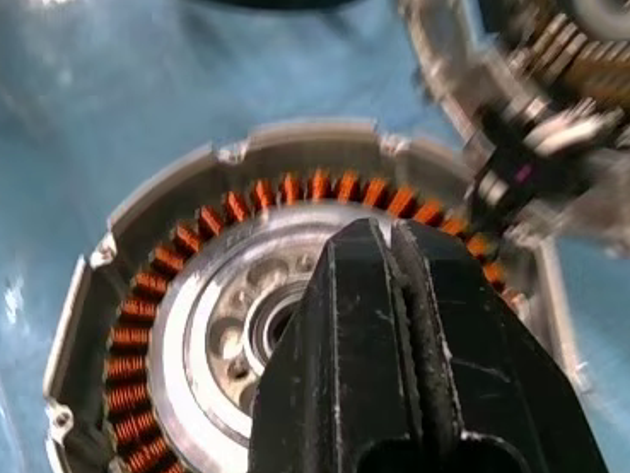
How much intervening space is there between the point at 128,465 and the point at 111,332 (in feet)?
0.088

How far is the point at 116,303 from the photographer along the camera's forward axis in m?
0.143

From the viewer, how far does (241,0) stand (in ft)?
0.622

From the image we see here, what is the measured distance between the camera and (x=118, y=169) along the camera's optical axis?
194 millimetres

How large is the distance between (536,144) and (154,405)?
0.085m

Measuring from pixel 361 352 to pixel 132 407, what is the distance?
75mm

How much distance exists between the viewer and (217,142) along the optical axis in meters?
0.195

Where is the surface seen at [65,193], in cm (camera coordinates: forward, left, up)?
(19.1, 7.1, 1.2)

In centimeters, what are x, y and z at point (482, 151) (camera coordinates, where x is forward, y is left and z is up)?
(13.0, -3.2, 1.7)

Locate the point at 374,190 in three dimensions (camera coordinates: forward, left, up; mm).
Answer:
(148, -13, 10)

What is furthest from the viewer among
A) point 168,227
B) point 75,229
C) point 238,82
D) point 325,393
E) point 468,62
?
point 238,82

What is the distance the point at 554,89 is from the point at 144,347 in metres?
0.091

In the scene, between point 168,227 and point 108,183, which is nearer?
point 168,227

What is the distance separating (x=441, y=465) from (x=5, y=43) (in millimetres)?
226

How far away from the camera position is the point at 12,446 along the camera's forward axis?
153 mm

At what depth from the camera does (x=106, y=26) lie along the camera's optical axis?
0.758 ft

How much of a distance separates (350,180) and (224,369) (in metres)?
0.049

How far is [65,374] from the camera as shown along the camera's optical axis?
128mm

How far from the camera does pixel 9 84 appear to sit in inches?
8.66

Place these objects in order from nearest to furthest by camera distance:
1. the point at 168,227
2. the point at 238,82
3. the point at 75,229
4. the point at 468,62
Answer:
the point at 468,62, the point at 168,227, the point at 75,229, the point at 238,82

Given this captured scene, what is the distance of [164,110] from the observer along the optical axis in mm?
205

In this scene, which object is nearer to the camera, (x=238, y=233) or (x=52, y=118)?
(x=238, y=233)

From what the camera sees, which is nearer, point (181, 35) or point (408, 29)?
point (408, 29)
